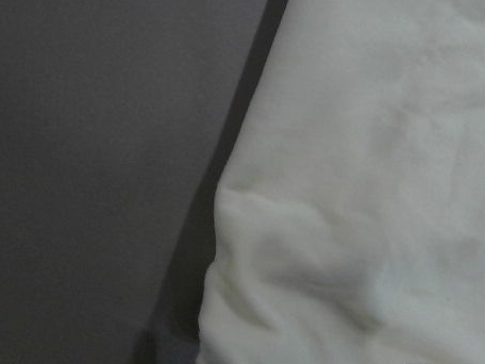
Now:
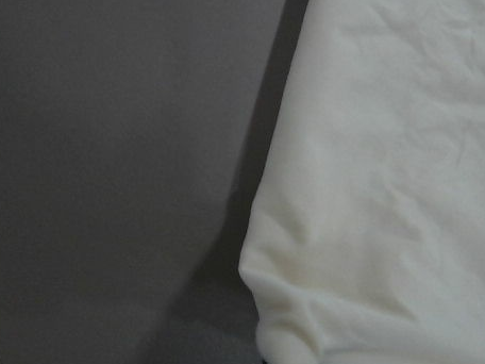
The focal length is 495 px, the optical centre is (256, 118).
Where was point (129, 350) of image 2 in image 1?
out of view
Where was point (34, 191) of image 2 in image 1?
[28, 199]
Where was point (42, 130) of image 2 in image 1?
[36, 130]
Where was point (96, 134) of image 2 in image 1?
[98, 135]
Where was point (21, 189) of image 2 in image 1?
[13, 198]
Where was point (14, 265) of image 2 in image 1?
[5, 285]
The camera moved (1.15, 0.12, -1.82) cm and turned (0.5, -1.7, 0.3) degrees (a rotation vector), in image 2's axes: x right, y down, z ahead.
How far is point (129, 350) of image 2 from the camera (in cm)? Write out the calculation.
Same point in image 1: out of view, so can't triangulate
Depth ≈ 16.5 cm
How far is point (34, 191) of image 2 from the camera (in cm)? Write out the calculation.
Same point in image 1: (28, 199)
Lens distortion: small
With the camera's turn undone = (28, 199) rotated by (-0.5, 1.7, -0.3) degrees = (46, 203)
Disparity in x = 46 - 34 = 12 px
Pixels from centre = 46 - 256 = -210 px
Depth = (focal length * move right - pixels from centre * move ahead) / disparity = (495 * 1.15 - (-210) * (-1.82)) / 12 = (569.25 - 382.2) / 12 = 187.05 / 12 = 15.6 cm
